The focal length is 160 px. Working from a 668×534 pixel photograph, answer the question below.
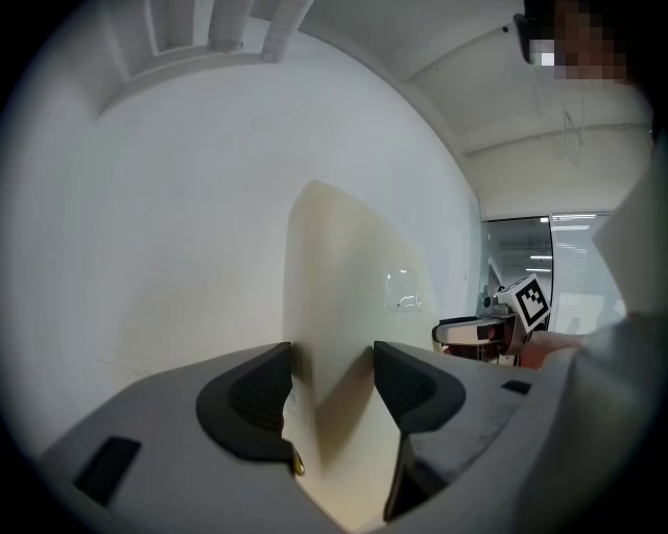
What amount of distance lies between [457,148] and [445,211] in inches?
76.91

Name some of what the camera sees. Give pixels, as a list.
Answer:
- folder (350, 304)

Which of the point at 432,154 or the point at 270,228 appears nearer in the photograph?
the point at 270,228

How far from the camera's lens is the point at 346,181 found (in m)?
0.497

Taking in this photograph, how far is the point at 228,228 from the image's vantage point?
333 mm

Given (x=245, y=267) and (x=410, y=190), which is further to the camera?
(x=410, y=190)

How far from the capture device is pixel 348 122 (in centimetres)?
49.4

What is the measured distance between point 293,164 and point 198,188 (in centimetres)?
26.3

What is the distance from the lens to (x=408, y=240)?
0.668m

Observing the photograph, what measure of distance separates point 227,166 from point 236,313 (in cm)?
37.6

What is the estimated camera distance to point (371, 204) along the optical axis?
1.826 feet

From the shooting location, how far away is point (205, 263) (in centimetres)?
31.0

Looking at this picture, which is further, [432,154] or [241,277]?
[432,154]

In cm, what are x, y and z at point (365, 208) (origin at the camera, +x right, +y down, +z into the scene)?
(11.3, -20.7, 52.9)

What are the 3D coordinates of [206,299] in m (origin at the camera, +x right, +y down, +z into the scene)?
(-0.304, 0.079, 0.312)

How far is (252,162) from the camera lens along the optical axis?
34.7cm

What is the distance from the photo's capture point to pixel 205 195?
0.298m

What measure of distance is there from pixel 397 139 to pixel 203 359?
116.8 cm
